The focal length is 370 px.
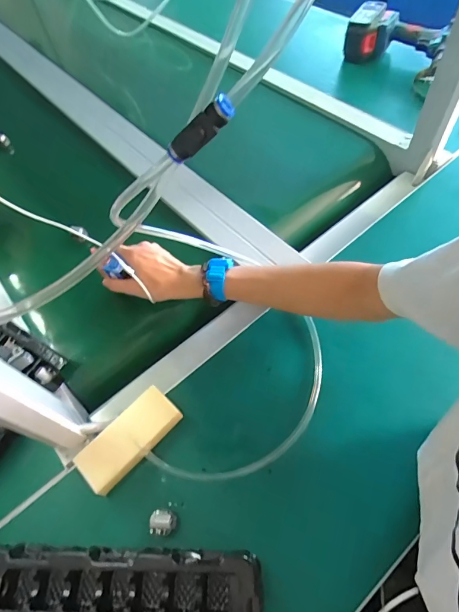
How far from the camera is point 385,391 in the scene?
1.452 ft

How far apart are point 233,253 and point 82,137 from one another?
481mm

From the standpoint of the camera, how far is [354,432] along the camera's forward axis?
1.405 ft

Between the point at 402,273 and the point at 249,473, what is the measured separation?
26.9cm

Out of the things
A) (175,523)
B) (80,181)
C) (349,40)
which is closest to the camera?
(175,523)

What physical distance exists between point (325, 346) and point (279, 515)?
20.1 centimetres

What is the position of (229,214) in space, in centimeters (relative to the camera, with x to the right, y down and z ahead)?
(-0.1, -15.5, 63.0)

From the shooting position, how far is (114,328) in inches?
23.16

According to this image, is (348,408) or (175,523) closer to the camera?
(175,523)

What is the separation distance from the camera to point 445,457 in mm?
330

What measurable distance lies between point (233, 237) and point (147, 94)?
1060 mm

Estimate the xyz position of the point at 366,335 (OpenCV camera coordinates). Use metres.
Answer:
(0.173, 0.037, 0.471)

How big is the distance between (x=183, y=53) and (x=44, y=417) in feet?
3.846

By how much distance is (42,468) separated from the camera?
0.476 m

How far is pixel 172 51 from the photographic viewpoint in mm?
1143

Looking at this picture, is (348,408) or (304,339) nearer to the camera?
(348,408)

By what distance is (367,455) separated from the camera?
414mm

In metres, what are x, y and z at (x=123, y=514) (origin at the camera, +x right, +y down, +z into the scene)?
(-0.118, 0.231, 0.413)

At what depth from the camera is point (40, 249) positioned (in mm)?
759

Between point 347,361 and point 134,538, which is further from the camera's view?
point 347,361

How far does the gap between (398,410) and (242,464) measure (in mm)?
189

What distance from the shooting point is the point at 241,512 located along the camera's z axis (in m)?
0.404

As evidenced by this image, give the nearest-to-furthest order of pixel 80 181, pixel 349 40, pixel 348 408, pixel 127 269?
pixel 348 408, pixel 127 269, pixel 80 181, pixel 349 40
